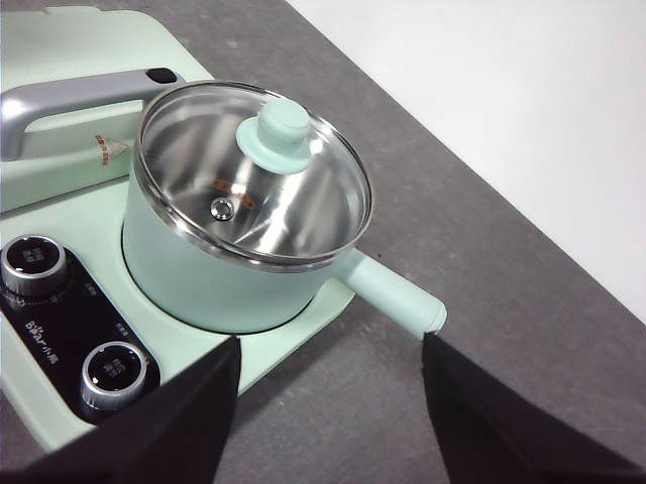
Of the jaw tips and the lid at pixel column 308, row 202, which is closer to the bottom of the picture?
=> the jaw tips
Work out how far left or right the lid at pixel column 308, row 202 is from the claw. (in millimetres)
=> 17 mm left
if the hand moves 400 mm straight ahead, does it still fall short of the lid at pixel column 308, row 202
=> no
